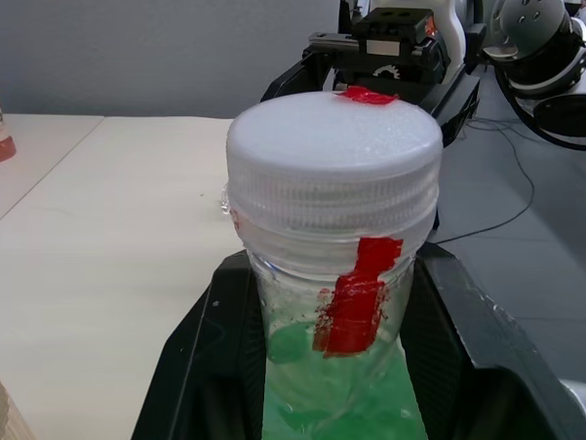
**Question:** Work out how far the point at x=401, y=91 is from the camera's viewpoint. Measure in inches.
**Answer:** 8in.

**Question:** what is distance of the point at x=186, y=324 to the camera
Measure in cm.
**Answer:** 6cm.

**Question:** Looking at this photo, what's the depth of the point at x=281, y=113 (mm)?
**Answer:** 70mm.

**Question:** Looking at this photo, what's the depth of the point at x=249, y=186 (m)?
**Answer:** 0.06m.

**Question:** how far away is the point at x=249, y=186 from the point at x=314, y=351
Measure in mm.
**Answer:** 35mm.

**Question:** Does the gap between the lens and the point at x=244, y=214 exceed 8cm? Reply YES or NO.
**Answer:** NO.

